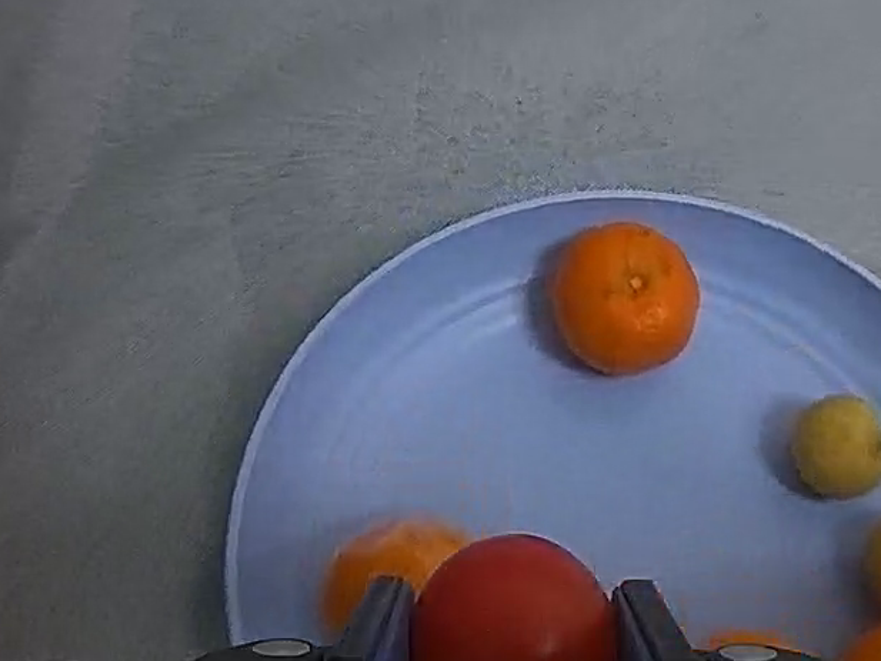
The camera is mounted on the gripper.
**If the image is split into two equal columns numbered 0 and 1 from the right, which holds the grey cloth @ <691, 66>, column 0 or column 1?
[A] column 1
[B] column 0**
[B]

**Which side of the frame should the arm head for if it wants to touch the orange mandarin @ <623, 296>: left or right?
[A] left
[B] right**
[B]

